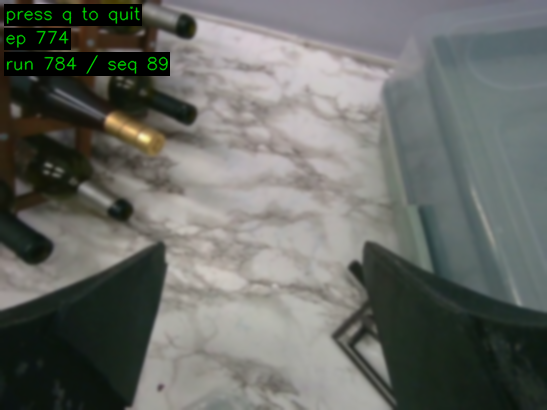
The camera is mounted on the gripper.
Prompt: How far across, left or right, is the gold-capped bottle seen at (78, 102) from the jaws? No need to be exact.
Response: 22cm left.

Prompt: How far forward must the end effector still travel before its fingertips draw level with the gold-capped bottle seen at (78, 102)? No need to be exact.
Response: 26cm.

